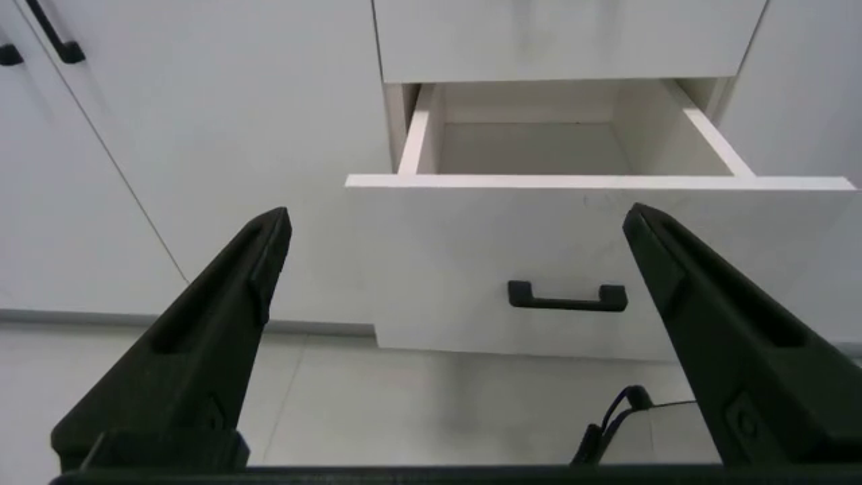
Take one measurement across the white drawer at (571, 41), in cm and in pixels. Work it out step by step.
Actual span ≈ 37.4 cm
Opposite edges: (379, 41), (749, 41)
Span in pixels = 749 − 379 = 370 px
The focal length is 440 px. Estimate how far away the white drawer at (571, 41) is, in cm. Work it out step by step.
Depth = focal length × actual span / span in pixels = 440 × 37.4 / 370 = 44.5 cm
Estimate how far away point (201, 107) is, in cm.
53.0
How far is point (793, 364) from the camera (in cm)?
7.5
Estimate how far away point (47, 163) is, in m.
0.608
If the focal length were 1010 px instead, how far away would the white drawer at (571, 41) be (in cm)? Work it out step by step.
Depth = focal length × actual span / span in pixels = 1010 × 37.4 / 370 = 102.1 cm
